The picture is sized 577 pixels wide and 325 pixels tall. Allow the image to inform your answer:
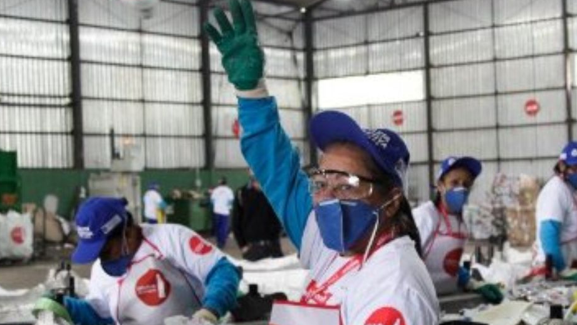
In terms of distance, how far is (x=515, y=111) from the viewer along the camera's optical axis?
22.8m

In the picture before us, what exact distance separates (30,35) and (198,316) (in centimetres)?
1773

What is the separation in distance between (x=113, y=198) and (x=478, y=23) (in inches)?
777

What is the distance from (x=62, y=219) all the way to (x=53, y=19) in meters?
4.45

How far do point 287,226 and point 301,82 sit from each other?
76.6 ft

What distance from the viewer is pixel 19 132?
2099cm

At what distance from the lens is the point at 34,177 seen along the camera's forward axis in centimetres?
2006

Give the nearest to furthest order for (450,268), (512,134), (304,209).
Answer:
1. (304,209)
2. (450,268)
3. (512,134)

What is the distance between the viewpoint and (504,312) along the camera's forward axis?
4774 millimetres

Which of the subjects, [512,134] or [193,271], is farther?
[512,134]

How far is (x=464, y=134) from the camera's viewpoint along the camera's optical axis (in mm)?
23742

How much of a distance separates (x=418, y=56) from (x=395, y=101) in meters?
1.26

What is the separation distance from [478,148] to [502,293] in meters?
17.9

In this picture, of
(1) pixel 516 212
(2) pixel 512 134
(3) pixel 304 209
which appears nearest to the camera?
(3) pixel 304 209

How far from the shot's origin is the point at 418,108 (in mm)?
24515

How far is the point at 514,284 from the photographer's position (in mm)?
6995

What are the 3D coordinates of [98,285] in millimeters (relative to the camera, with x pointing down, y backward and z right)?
(616, -5226, -945)

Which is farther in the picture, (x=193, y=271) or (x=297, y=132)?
(x=297, y=132)

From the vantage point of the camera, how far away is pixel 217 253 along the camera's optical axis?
4.89 meters

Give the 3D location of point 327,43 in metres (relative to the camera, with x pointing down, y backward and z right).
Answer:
(-2.97, -26.11, 1.00)

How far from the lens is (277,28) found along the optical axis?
85.1ft

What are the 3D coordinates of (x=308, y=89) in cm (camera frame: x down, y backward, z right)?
(-184, -2636, 52)
